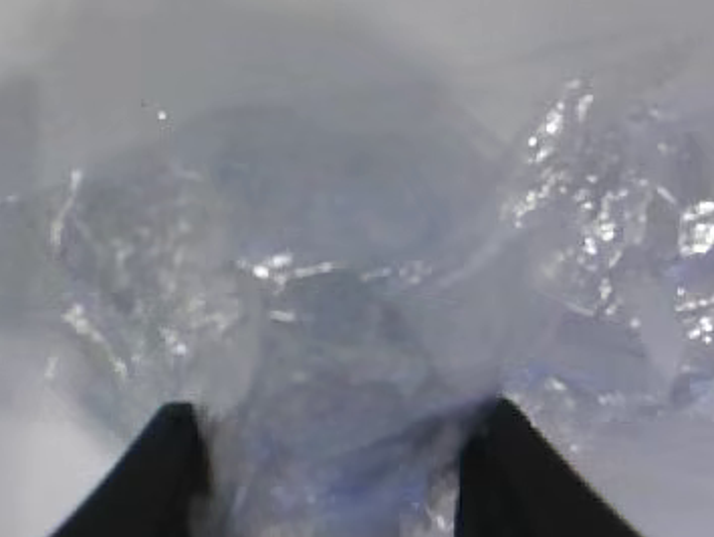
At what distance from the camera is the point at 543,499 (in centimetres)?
9.4

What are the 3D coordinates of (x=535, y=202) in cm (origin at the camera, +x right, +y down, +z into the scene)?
(2.4, -0.9, 13.1)

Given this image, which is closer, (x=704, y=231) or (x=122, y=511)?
(x=122, y=511)

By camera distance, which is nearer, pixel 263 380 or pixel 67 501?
pixel 263 380

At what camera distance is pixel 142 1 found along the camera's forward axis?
0.126 meters

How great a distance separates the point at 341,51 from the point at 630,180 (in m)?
0.042

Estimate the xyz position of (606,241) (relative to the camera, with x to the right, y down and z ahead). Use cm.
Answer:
(3.3, -0.4, 13.3)

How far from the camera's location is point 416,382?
0.123 m

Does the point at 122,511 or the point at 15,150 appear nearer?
the point at 122,511

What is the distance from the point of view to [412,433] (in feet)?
0.380

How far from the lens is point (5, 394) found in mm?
138

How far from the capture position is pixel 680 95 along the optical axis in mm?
132

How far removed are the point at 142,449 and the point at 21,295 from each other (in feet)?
0.134

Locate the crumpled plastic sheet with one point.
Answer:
(378, 303)

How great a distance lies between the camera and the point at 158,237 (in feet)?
0.429

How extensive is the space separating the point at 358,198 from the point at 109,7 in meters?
0.040

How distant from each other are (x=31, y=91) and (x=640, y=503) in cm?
10.3

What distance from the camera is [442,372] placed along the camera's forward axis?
0.129 meters
